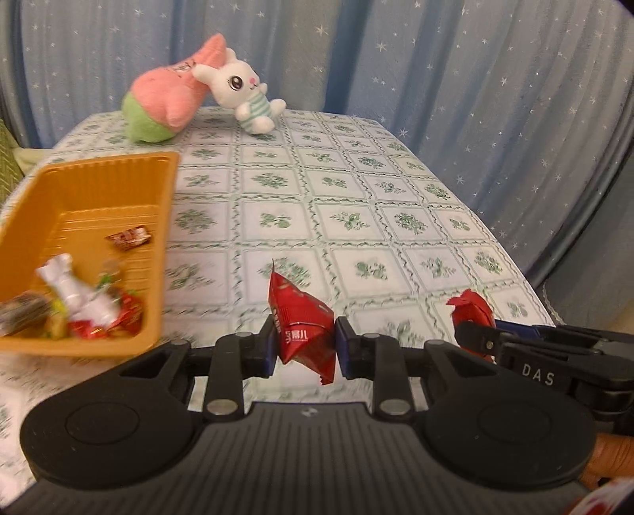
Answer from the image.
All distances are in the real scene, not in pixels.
From pixel <505, 283> to pixel <459, 140> it is 63.6 cm.
The z-distance from the camera to pixel <459, 140> is 81.5 cm.
The estimated depth of pixel <505, 283> from the camera is 36.0 cm.
